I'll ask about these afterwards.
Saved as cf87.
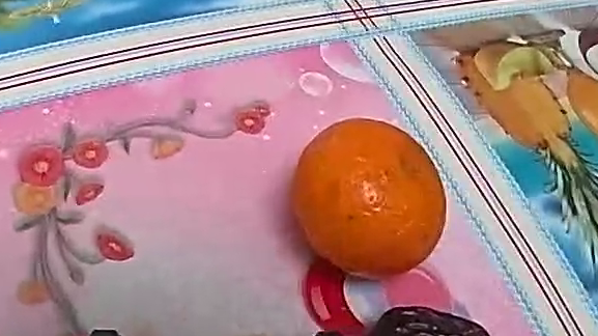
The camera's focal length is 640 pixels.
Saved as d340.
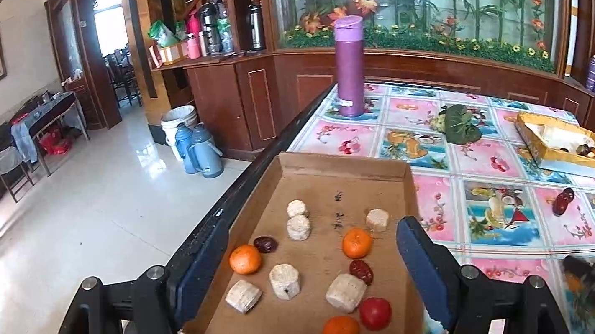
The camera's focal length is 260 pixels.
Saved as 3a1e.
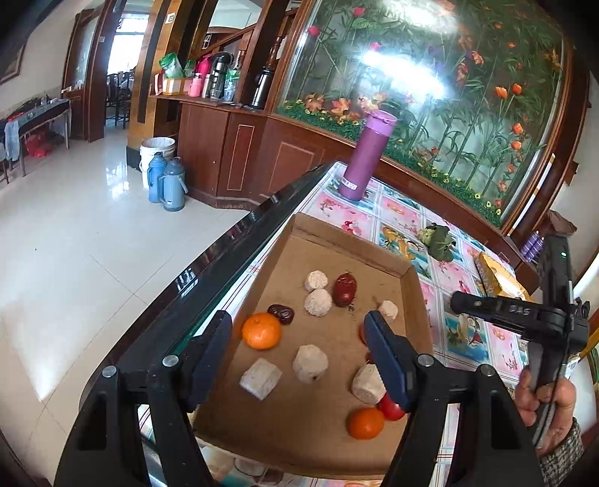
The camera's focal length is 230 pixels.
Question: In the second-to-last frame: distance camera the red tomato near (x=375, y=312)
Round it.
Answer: 8 inches

